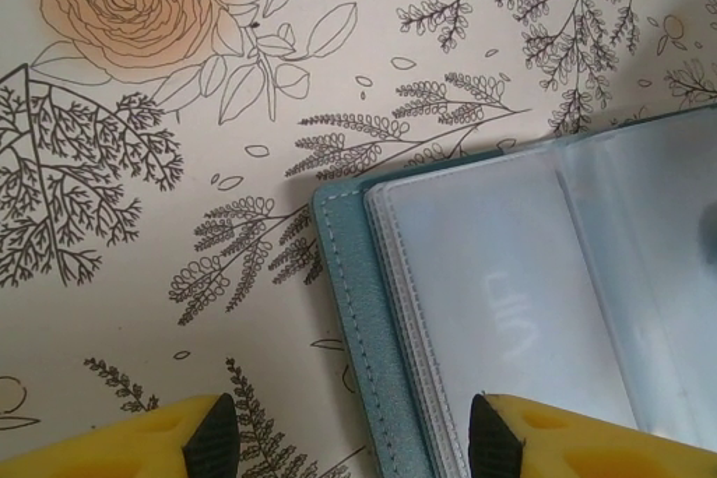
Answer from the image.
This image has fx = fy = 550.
Operator: lateral offset of the card holder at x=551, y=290 from the end effector's fingertips. (in millimeters)
Robot: Close to 50 millimetres to the right.
Operator: What's the forward offset of the card holder from the fingertips along the tool axis? (in millimeters)
Robot: Estimated 46 millimetres.
